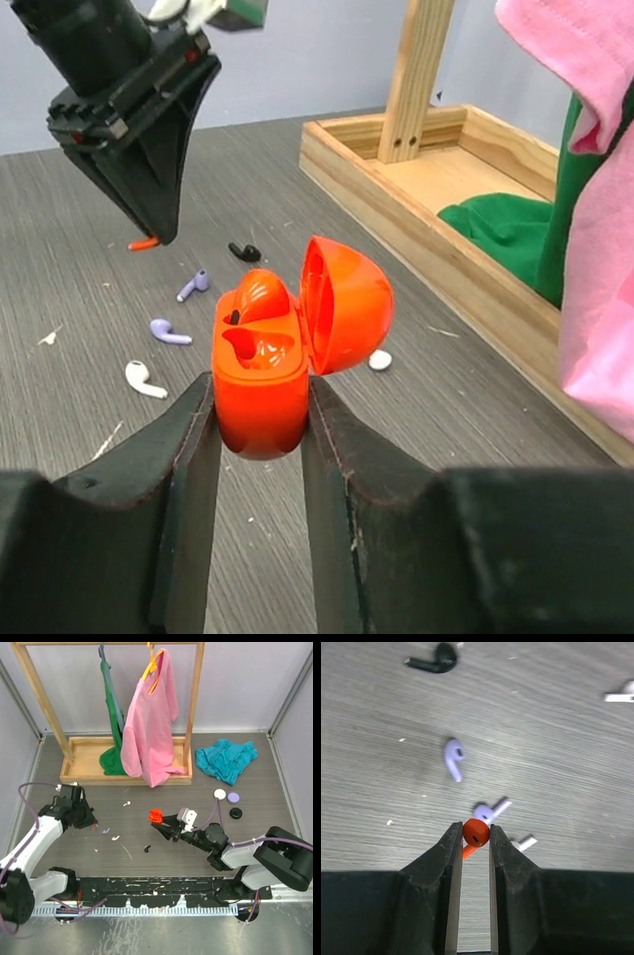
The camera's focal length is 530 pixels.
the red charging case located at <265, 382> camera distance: 4.1 inches
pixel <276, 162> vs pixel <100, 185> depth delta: 10.8 inches
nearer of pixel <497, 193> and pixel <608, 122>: pixel <608, 122>
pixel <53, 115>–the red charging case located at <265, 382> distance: 11.4 inches
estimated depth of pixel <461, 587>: 1.3 inches
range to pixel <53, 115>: 12.2 inches
